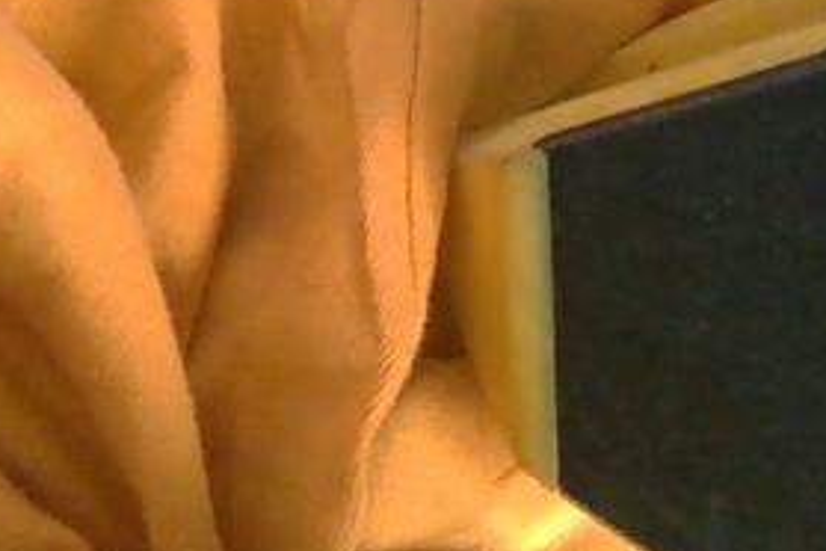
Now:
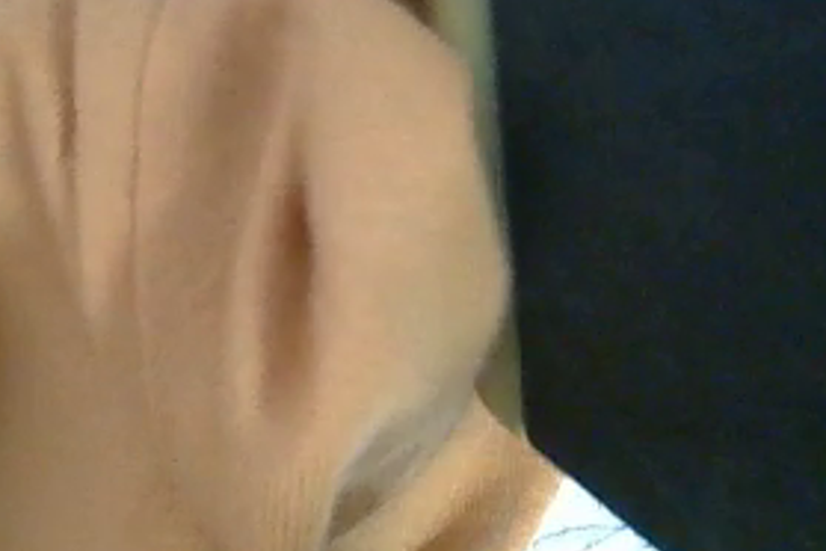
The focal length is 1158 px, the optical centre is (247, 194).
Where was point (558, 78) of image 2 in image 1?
moved
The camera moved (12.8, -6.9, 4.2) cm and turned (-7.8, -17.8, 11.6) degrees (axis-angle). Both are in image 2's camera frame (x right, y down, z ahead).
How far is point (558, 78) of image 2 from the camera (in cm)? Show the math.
Match in image 1: it moved, so can't triangulate
Estimated depth ~ 6.8 cm
